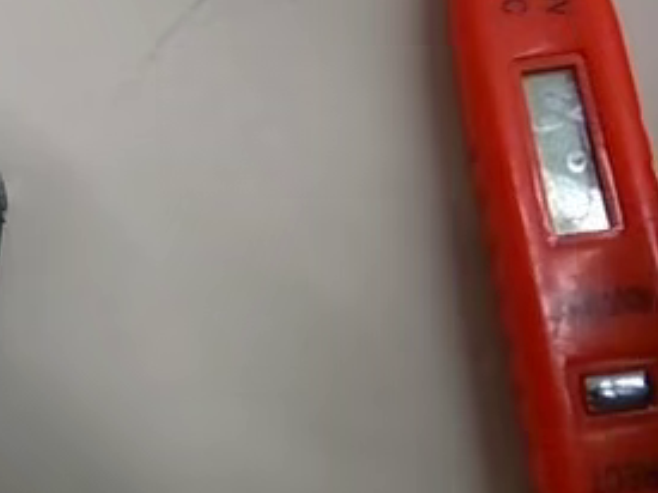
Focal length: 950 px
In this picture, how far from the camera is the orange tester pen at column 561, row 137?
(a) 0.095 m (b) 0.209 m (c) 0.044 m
a
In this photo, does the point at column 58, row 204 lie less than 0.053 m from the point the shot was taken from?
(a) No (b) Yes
a
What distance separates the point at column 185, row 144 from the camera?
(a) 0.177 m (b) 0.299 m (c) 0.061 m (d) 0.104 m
d
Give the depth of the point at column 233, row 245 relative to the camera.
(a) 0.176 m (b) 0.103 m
b
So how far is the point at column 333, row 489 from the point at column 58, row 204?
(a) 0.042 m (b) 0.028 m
a
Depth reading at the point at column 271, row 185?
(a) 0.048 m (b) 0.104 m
b
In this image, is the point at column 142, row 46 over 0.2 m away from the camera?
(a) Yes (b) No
b
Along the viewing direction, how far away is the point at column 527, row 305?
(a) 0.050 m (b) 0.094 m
b
